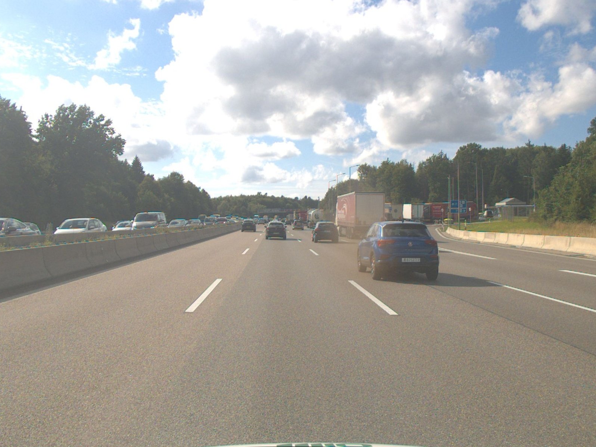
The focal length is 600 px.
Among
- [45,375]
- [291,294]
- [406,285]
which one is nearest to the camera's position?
[45,375]

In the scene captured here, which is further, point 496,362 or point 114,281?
point 114,281

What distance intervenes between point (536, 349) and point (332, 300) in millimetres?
4945

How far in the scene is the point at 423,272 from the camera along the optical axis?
14.7 meters

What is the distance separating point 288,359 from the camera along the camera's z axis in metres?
6.72

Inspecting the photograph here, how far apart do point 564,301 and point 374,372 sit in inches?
287

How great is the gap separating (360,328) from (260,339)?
1.71 m

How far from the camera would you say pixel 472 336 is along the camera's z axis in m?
8.27

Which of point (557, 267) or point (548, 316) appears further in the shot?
point (557, 267)

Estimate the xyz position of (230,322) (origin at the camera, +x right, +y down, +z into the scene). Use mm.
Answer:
(-1024, 1429, 9103)

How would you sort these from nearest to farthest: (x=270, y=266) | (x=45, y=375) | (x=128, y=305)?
(x=45, y=375), (x=128, y=305), (x=270, y=266)

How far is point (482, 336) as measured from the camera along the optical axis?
8211 mm

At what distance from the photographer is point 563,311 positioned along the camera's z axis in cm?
1066

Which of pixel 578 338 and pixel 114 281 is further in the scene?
pixel 114 281

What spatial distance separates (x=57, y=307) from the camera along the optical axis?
34.7ft

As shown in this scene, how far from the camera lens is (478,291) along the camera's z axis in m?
13.5

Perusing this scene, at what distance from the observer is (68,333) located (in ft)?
27.0

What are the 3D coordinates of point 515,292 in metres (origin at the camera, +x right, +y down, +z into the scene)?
(4.82, 1.47, 13.39)

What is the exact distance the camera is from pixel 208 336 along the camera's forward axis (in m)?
8.09

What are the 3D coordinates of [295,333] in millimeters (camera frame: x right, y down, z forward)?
(-41, 1440, 8276)

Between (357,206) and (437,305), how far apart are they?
126ft

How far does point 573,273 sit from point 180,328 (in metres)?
13.9

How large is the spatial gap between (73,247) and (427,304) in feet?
36.0
